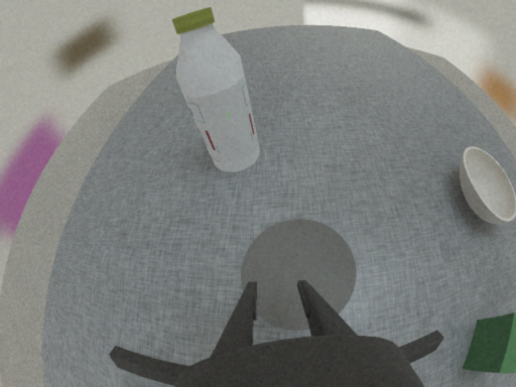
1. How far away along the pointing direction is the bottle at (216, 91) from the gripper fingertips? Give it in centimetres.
Around 5.1 cm forward.
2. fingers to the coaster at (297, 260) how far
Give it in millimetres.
Distance is 51 mm.
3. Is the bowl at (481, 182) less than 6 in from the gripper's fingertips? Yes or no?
No
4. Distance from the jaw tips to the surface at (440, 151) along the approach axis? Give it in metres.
0.101 m ahead.
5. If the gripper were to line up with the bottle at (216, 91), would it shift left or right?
From what I can see, left.
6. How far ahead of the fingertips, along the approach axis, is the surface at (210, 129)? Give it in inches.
3.1 in from the fingertips.
